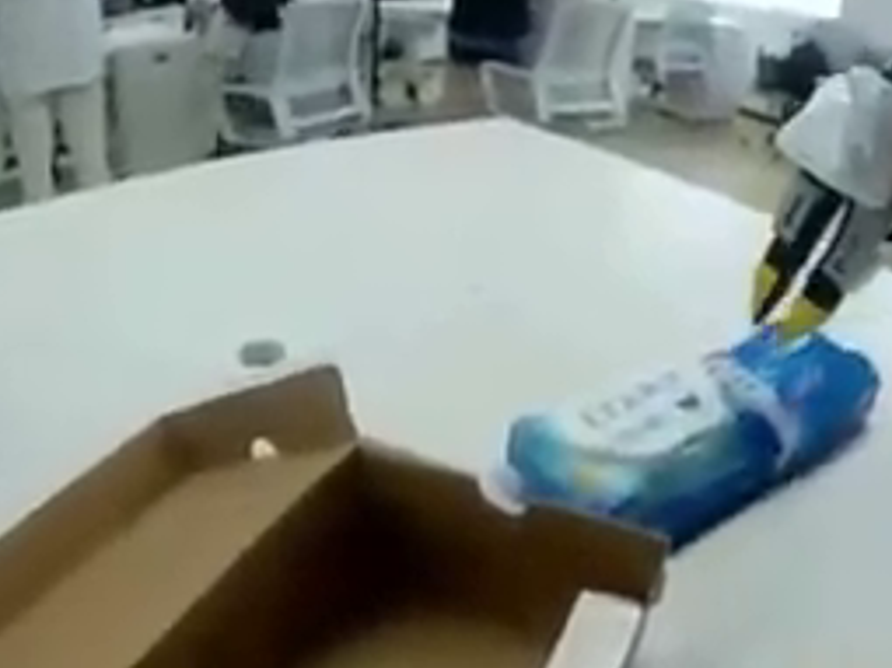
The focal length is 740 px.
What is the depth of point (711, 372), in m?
0.455
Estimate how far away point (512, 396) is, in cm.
54.2
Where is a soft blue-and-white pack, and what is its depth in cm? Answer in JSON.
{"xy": [683, 445], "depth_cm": 39.6}
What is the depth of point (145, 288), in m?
0.669
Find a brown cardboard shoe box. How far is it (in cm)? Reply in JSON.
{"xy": [421, 638], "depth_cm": 35.3}
